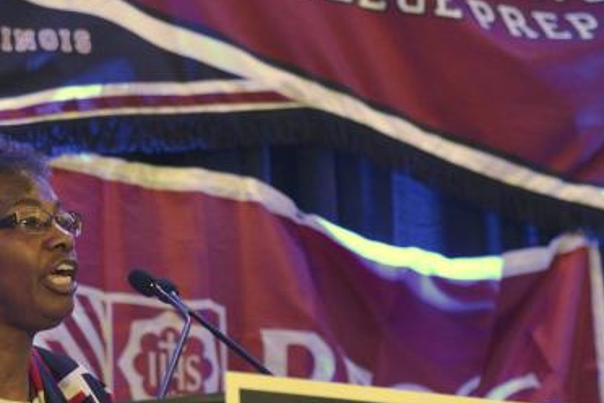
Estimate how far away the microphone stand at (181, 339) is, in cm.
377.8
